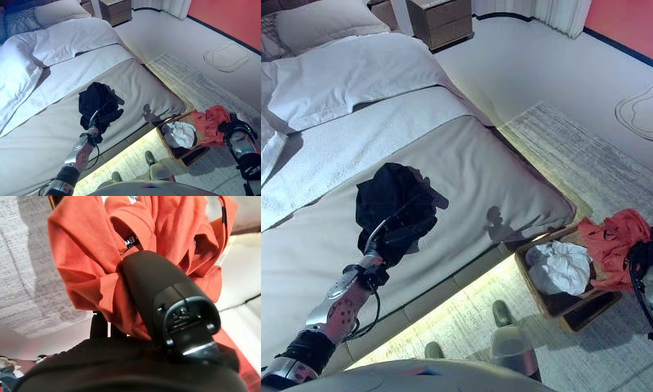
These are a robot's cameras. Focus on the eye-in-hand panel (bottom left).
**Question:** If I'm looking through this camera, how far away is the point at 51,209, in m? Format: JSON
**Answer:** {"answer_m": 0.655}

